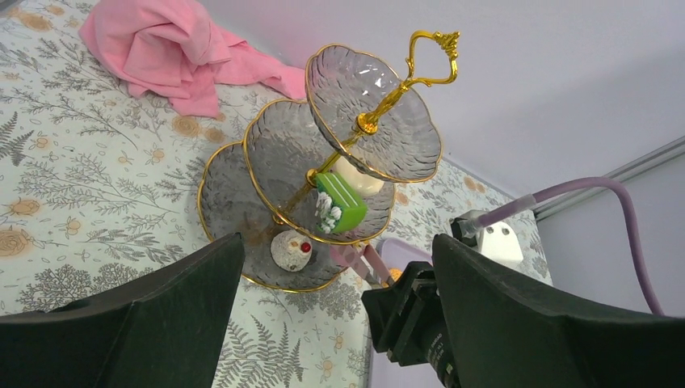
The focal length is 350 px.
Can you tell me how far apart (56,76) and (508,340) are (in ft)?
1.841

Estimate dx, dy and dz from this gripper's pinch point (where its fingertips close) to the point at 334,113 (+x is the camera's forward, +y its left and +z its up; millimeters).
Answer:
(174, 6, 97)

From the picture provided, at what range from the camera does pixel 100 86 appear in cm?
45.6

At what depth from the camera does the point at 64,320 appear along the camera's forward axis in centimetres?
5.8

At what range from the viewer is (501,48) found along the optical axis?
2.060 feet

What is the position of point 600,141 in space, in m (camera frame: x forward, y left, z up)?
(0.778, -0.581, 0.127)

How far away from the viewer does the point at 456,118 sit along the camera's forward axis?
759mm

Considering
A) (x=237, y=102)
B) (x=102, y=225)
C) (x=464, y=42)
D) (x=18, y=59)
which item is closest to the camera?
(x=102, y=225)

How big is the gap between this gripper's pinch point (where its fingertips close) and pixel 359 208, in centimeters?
22.2

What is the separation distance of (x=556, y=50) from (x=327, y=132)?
56.8 cm

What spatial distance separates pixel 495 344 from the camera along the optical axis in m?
0.089

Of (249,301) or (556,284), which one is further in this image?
(556,284)

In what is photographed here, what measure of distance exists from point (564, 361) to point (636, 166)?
39.16 inches

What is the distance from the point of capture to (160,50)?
44.6 centimetres

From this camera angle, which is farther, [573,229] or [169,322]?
[573,229]

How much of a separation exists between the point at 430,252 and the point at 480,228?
38.6 centimetres

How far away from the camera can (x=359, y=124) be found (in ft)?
1.112

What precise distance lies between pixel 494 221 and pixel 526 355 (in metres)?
0.207

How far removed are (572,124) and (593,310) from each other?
826 mm

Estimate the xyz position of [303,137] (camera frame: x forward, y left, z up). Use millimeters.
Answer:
(431, 50, 75)

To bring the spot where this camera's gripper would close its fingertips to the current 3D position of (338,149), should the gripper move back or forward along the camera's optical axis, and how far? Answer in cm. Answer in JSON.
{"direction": "forward", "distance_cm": 13.4}

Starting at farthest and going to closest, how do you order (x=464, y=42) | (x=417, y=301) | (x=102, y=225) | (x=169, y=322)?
(x=464, y=42) > (x=102, y=225) > (x=417, y=301) > (x=169, y=322)

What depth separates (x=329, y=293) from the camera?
0.489 m

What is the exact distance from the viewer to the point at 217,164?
0.483 metres

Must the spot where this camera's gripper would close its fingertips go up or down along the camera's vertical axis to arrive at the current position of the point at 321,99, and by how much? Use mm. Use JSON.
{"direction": "up", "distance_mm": 108}

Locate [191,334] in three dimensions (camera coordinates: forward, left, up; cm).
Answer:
(9.8, 4.3, -3.9)

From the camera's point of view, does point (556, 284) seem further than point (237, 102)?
Yes
